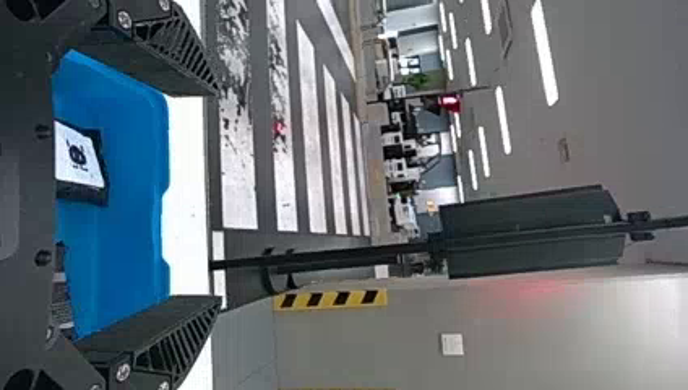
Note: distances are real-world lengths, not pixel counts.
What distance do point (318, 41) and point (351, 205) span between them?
2304 mm

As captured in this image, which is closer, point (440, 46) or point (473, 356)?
point (473, 356)

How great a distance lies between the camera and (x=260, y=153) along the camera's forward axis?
8.341 ft

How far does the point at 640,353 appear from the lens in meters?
1.88

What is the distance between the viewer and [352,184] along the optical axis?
563.4cm

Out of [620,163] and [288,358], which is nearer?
[288,358]

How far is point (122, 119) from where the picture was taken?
1.310 ft

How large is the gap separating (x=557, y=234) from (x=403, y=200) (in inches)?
249.75

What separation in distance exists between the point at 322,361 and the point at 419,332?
26.71 inches

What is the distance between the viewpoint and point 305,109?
370.2 cm

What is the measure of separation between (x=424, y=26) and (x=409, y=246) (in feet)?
24.63

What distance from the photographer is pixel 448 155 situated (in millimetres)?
7697

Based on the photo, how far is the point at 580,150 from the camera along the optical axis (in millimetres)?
3307

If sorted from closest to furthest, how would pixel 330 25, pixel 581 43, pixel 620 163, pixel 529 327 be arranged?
pixel 529 327 → pixel 620 163 → pixel 581 43 → pixel 330 25

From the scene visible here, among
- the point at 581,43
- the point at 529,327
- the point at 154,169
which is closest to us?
the point at 154,169

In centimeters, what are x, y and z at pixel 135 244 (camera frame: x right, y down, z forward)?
(-23.3, 5.6, 38.3)

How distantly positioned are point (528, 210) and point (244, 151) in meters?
1.70

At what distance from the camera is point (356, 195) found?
225.49 inches

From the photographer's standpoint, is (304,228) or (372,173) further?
(372,173)

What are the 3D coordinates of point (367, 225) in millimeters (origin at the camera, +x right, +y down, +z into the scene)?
(339, 571, 6418)

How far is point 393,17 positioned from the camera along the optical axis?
7929 mm

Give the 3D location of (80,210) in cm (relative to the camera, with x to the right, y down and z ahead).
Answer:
(-28.6, 1.8, 37.1)

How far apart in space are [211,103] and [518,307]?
84.17 inches
